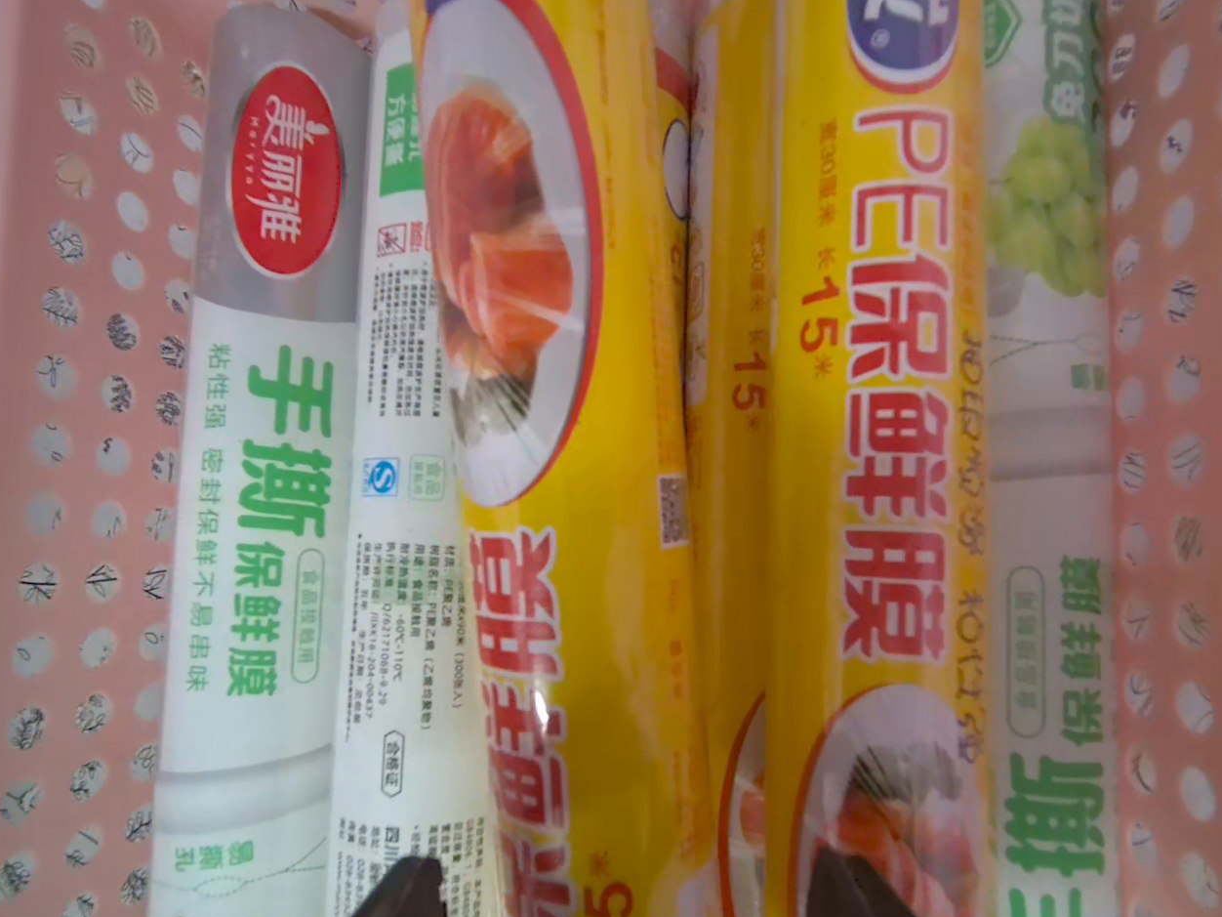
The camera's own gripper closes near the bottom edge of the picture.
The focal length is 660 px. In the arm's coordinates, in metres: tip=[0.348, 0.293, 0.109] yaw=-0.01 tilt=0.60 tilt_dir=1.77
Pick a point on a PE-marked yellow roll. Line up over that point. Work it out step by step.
PE-marked yellow roll: pixel (876, 454)
Where the gripper would land: (634, 874)
Offset right in the image ≈ 0.041 m
Offset up in the image ≈ 0.064 m
Image right, in the arm's axes = (cos(yaw), sin(yaw)) = (cos(-0.01), sin(-0.01)) = (1.000, -0.010)
Image up, in the arm's axes = (-sin(yaw), cos(yaw)) = (0.010, 1.000)
Move = offset right × image right + offset up × image up = 0.041 × (1.000, -0.010) + 0.064 × (0.010, 1.000) = (0.042, 0.064) m
New position = tip + move = (0.348, 0.293) + (0.042, 0.064) = (0.390, 0.357) m
Distance to move = √(0.042² + 0.064²) = 0.077 m
Lined up already (within 0.02 m)? 0.077 ≥ 0.02, so no
